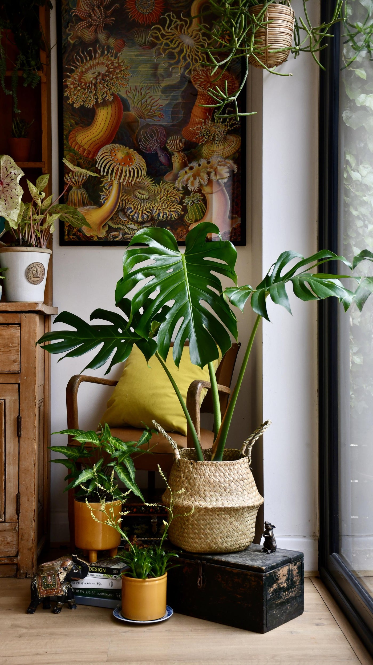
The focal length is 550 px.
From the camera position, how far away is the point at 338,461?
201 centimetres

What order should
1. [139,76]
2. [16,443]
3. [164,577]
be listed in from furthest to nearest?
1. [139,76]
2. [16,443]
3. [164,577]

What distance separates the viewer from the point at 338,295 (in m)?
1.48

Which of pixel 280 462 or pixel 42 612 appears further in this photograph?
pixel 280 462

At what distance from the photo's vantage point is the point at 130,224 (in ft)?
8.59

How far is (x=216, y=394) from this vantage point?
1841 millimetres

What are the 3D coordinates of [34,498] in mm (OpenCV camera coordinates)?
(-587, 637, 2104)

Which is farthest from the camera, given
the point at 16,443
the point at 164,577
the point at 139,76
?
the point at 139,76

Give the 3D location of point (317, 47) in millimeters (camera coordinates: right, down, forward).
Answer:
(518, -1121, 2152)

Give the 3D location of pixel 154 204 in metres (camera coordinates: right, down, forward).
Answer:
(-0.15, -0.61, 2.62)

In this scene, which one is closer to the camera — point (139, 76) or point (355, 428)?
point (355, 428)

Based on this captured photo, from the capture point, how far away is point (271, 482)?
2.16 m

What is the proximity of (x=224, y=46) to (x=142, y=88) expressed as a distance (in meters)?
0.45

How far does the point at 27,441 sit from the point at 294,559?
1.07 m

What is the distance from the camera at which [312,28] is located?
1862 mm

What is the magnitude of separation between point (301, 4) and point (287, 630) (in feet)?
7.41

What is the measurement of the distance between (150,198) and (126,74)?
0.60m

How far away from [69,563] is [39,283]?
109 centimetres

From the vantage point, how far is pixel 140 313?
212 centimetres

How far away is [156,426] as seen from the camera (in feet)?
6.07

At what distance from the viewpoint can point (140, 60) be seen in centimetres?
259

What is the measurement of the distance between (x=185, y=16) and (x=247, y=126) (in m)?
0.58

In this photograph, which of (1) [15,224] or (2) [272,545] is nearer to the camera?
(2) [272,545]
